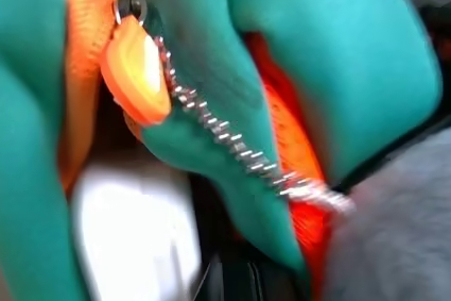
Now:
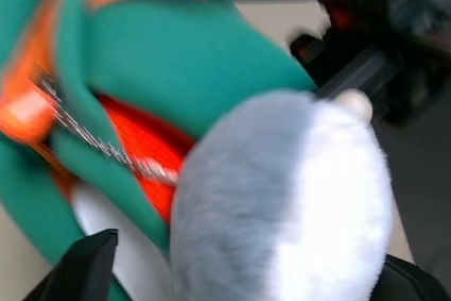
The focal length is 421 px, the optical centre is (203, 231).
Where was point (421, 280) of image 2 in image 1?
on the gripper
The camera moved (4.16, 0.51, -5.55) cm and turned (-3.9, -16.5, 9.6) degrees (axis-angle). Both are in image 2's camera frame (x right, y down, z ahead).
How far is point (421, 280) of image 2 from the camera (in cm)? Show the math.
In image 1: it moves with the camera, so can't triangulate
Depth ≈ 9.8 cm
